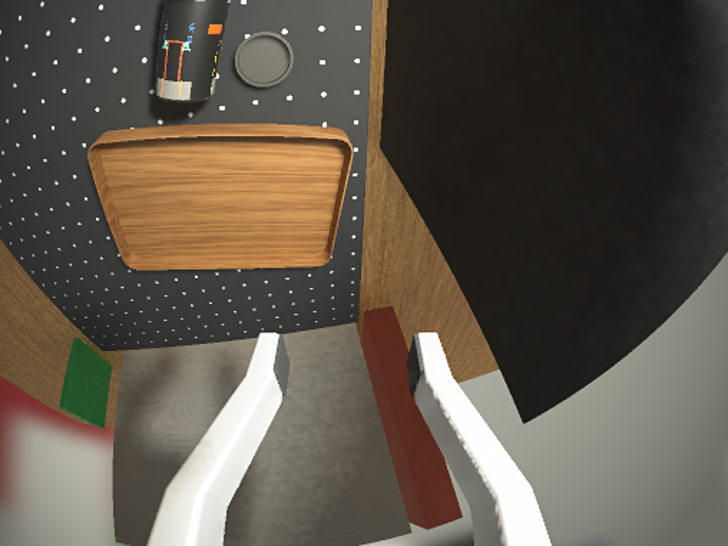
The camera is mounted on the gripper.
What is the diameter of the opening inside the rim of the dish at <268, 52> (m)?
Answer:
0.06
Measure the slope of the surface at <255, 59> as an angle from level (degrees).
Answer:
0
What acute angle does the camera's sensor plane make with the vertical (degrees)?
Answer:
38
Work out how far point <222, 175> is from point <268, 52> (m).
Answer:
0.17
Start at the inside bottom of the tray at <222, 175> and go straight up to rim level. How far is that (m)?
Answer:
0.03
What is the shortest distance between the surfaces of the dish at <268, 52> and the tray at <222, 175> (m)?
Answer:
0.05
